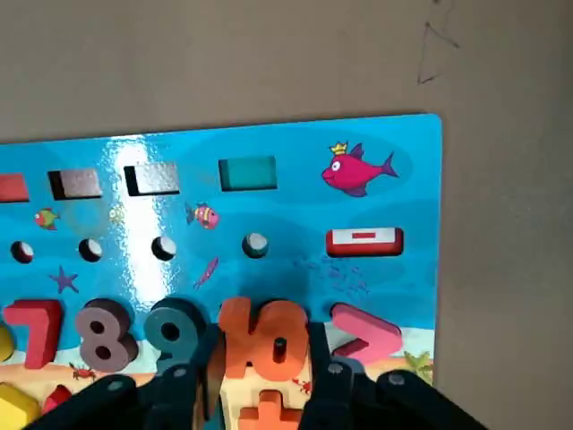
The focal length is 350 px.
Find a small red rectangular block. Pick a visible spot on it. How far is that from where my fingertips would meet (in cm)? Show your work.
Where the fingertips would meet: at (268, 338), depth ≈ 15.6 cm
Small red rectangular block: at (12, 184), depth ≈ 16.7 cm
Forward = object depth − fingertip depth = 16.7 − 15.6 = 1.1 cm
Right of the fingertips ≈ -12.5 cm
Down from the fingertips ≈ -7.0 cm
Total distance = √(forward² + right² + down²) = √(1.1² + (-12.5)² + (-7.0)²) = 14.4 cm
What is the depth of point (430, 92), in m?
0.138
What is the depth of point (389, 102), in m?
0.141
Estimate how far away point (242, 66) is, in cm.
14.4
